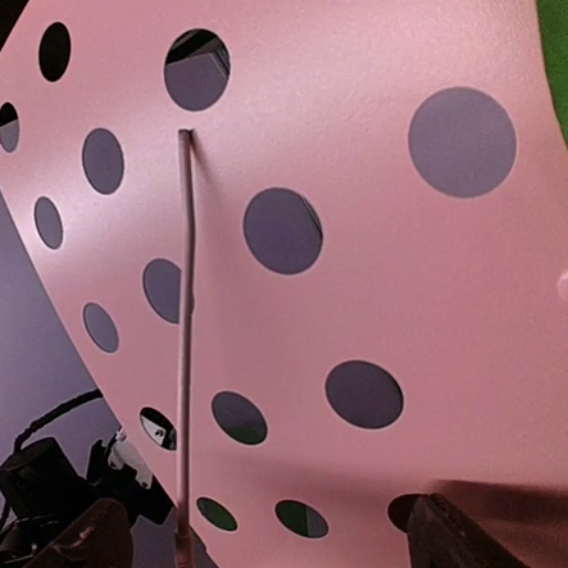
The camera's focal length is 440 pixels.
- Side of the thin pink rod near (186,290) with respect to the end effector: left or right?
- The side of the gripper that the thin pink rod near (186,290) is on is the left.
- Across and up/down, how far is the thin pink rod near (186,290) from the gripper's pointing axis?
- In gripper coordinates, pointing the fingers straight at the thin pink rod near (186,290) calls for a shift of 2.0 centimetres left and 4.6 centimetres up.
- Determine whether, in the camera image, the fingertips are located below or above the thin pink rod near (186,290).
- In the camera image, the fingertips are below the thin pink rod near (186,290).
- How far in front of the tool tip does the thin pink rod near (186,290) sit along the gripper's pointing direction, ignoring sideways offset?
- The thin pink rod near (186,290) lies ahead of the gripper tips, along the gripper axis, by 3.3 centimetres.
